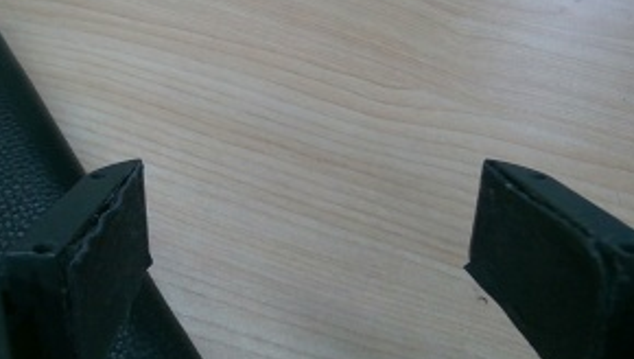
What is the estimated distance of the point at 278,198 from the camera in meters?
0.164

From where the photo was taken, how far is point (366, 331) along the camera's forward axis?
5.63 inches

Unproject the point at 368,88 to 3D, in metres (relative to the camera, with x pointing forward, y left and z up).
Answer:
(0.200, -0.021, 0.038)

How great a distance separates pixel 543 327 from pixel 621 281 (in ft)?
0.057

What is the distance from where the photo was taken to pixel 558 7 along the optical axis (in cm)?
25.3

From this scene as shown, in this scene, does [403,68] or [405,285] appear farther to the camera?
[403,68]

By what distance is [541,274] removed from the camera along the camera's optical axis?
79 mm

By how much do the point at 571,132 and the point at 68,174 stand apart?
19.0 cm

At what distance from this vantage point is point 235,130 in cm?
17.8

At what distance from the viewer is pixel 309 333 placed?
14.0 centimetres

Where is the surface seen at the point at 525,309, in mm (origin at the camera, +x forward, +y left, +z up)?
(83, -34, -21)

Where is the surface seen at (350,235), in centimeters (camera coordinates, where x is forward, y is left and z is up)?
(16.0, -1.1, -1.8)

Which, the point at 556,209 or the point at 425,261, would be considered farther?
the point at 425,261

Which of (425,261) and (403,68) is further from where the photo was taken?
(403,68)

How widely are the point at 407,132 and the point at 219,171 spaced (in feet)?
0.246

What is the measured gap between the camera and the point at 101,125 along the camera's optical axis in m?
0.170

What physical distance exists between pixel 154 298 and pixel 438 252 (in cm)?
9.1

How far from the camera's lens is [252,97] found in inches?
7.43

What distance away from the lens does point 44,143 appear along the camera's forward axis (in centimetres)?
14.4

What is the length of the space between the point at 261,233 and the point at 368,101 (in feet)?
0.245

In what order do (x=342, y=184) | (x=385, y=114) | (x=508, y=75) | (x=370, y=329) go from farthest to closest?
(x=508, y=75) → (x=385, y=114) → (x=342, y=184) → (x=370, y=329)

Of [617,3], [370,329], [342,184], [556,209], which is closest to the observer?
[556,209]

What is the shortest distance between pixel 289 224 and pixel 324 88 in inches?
2.58
